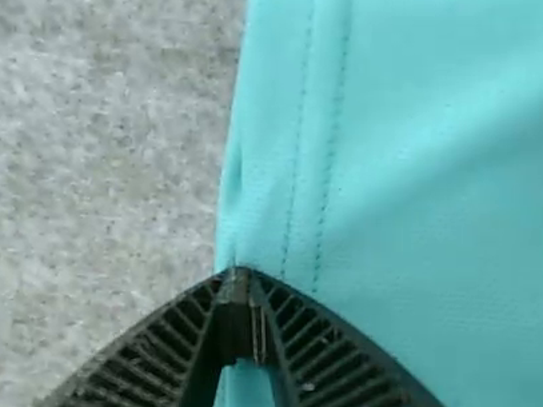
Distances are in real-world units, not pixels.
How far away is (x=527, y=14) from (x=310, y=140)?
44mm

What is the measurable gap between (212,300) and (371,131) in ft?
0.140

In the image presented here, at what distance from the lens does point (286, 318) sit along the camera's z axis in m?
0.108

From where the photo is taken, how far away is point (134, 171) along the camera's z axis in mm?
124

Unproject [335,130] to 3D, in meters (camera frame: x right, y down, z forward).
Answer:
(0.012, -0.014, 0.112)

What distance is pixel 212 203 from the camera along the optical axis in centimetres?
12.2

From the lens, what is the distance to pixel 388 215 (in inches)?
4.40

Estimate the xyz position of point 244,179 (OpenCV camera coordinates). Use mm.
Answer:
(-5, -5, 115)

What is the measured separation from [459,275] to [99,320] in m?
0.073

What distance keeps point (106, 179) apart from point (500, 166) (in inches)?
3.02

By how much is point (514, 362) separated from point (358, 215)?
40mm

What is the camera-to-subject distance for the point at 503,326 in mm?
113

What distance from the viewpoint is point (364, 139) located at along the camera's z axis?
0.365 feet

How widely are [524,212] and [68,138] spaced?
0.295ft

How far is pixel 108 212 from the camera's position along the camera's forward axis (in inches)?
4.94

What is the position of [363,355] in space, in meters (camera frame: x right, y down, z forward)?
(0.015, 0.024, 0.097)

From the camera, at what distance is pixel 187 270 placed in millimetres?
125

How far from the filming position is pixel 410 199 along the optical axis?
111mm
